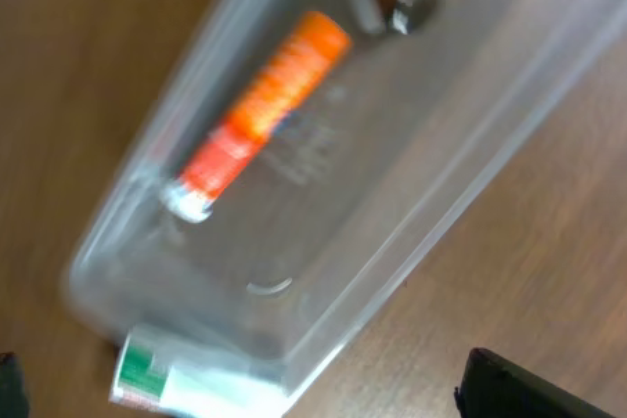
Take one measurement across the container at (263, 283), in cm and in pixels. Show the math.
Actual size: about 20.7 cm
Edges: (215, 3), (457, 216)
Apparent size = sqrt((457 - 215)^2 + (216 - 3)^2) = 322 px
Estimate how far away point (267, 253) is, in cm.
31.6
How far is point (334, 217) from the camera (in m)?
0.30
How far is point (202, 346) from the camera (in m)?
0.34
